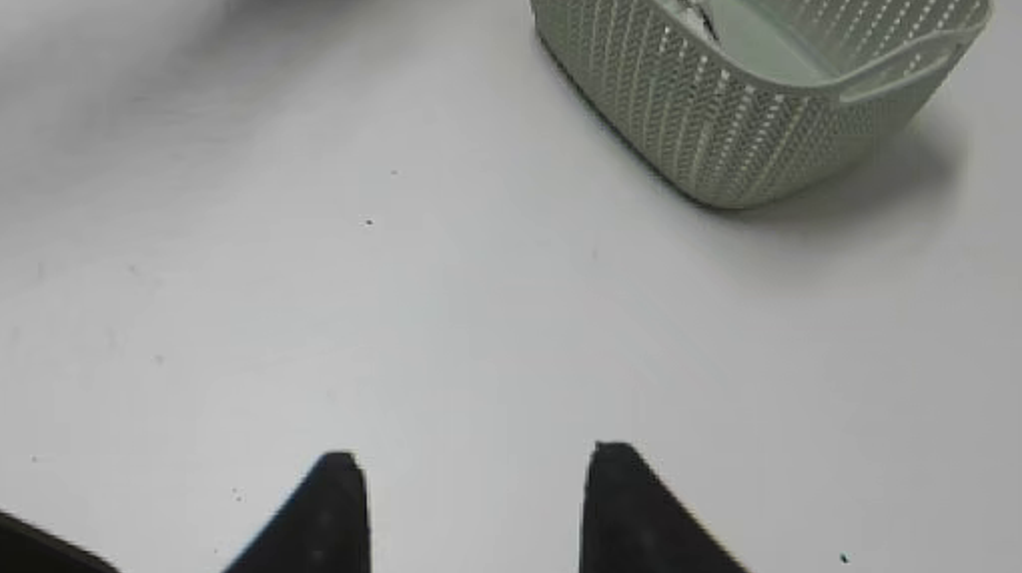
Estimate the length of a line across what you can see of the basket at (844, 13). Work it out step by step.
Actual span ~ 19.3 cm
Edges: (546, 43), (970, 43)
Span in the image = 970 - 546 = 424 px
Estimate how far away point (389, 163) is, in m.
0.47
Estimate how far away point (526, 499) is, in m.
0.37
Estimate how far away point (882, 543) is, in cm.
37.0
